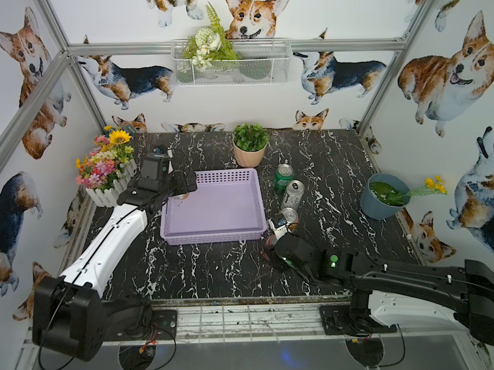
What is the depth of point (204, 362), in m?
0.70
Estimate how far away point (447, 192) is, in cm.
81.4
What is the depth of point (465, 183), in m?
0.76
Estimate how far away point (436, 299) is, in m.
0.47
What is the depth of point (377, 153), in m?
1.18
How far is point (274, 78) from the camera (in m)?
0.93
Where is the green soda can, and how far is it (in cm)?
(284, 174), 96.2 cm
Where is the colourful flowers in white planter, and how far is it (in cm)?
(109, 163), 90.1 cm
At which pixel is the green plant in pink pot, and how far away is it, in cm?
(250, 141), 101.9 cm
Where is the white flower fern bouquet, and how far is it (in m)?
(209, 44), 0.793 m
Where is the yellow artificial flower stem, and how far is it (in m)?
(431, 187), 0.829 m
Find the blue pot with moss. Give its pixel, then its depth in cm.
(385, 195), 92.8 cm
